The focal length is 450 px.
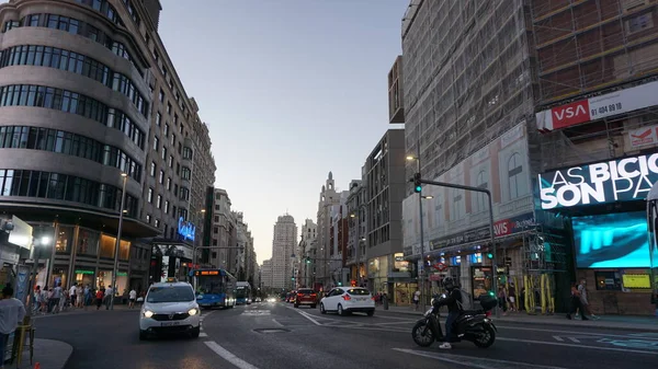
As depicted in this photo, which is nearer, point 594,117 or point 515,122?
point 594,117

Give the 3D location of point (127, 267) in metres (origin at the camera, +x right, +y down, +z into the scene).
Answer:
(-20.50, 8.49, 45.50)

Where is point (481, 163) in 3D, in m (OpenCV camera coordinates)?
(10.42, -1.42, 30.41)

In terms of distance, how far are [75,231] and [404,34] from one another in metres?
39.8

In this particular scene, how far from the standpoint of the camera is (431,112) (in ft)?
137

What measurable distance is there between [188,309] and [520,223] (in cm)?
1914

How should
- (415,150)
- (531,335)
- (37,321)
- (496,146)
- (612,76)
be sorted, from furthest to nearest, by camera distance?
(415,150) → (496,146) → (612,76) → (37,321) → (531,335)

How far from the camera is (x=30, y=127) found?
111ft

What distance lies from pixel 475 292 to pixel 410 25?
30.8 meters

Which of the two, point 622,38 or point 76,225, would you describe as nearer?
point 622,38

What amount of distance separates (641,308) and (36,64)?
141 feet

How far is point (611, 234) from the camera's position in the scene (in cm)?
2284

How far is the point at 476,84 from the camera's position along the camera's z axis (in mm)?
32344

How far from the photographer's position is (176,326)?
12.2m

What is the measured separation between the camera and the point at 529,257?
23.8 metres

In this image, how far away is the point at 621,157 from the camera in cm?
2178

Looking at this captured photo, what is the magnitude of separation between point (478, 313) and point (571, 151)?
61.3 ft

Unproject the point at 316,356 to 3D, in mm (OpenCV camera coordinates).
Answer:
(-255, 3476, 9016)

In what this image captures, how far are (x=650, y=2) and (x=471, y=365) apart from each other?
24.5 metres

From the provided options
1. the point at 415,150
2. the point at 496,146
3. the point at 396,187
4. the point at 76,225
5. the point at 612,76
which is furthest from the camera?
the point at 396,187

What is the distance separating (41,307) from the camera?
26.3 m

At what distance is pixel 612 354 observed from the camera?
349 inches
